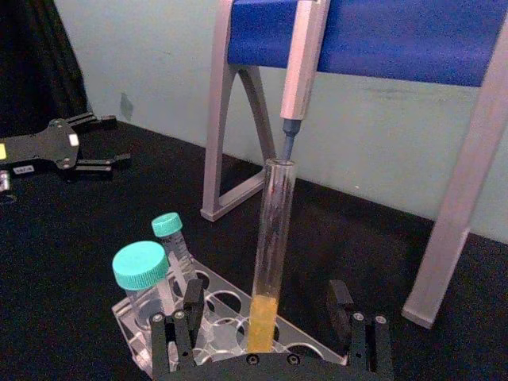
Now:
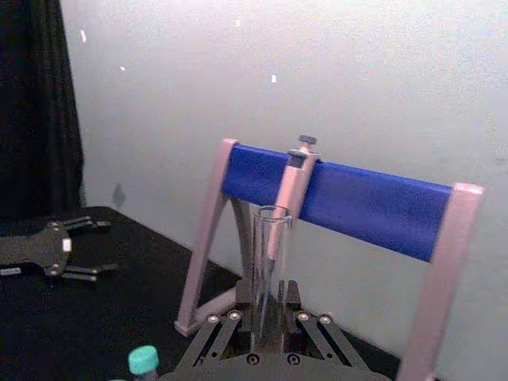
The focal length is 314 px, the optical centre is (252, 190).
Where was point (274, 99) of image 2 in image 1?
out of view
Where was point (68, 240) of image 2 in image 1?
[75, 136]
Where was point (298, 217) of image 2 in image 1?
[316, 69]
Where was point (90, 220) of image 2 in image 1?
[93, 115]
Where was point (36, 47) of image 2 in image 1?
out of view
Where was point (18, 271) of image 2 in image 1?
[31, 169]
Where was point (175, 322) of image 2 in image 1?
[201, 210]
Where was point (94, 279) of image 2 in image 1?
[108, 169]
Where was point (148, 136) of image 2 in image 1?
[141, 28]
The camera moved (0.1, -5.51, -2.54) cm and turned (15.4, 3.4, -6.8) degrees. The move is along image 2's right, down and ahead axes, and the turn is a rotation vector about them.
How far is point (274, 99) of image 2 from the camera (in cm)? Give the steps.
Match in image 1: out of view, so can't triangulate
Depth by eye ≈ 48.6 cm
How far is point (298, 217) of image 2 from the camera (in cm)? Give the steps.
Match in image 1: (316, 69)
Lens distortion: small
Corrected for the turn = (316, 69) rotated by (-15.4, -3.4, 6.8) degrees = (302, 166)
Disparity in y = 166 - 217 = -51 px
Pixels from centre = 166 - 190 = -24 px
Depth = (focal length · move down - pixels from centre · move ahead) / disparity = (314 · (-5.51) - (-24) · (-2.54)) / (-51) = (-1730.14 - 60.96) / (-51) = -1791.1 / (-51) = 35.1 cm
